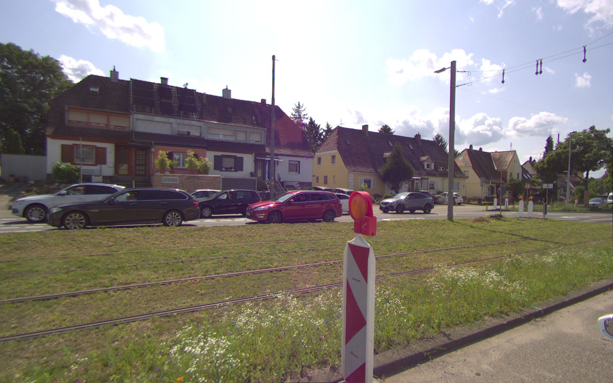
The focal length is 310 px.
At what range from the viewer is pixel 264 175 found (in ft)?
106

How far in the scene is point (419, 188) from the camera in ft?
122

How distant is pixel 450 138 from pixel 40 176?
96.3ft

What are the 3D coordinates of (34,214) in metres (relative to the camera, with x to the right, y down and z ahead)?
(-11.48, 0.81, 13.14)

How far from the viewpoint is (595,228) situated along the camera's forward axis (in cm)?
1524

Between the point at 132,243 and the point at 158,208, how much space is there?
309 centimetres

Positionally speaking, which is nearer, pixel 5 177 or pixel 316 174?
pixel 5 177

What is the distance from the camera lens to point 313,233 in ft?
36.7

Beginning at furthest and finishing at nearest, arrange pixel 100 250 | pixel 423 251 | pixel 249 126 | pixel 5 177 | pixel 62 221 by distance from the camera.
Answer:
pixel 249 126, pixel 5 177, pixel 62 221, pixel 423 251, pixel 100 250

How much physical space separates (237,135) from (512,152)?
53.5 meters

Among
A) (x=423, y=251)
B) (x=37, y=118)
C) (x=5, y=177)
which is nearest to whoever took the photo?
(x=423, y=251)

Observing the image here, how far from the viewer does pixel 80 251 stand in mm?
7617

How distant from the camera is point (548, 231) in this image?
13.7 m

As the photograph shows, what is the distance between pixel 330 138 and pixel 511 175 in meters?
40.2

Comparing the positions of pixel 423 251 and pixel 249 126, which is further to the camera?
pixel 249 126

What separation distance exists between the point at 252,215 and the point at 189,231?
3.62 m

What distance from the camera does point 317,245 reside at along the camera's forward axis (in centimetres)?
887

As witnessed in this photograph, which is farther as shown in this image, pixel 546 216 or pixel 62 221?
pixel 546 216

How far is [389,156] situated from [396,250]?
31400 millimetres

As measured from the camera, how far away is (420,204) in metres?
24.1

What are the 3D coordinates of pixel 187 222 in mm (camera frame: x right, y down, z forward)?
(-4934, 1139, 12764)

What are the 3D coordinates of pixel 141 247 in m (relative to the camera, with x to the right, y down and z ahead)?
(-4.32, 1.33, 8.10)

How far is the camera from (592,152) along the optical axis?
39.6 m
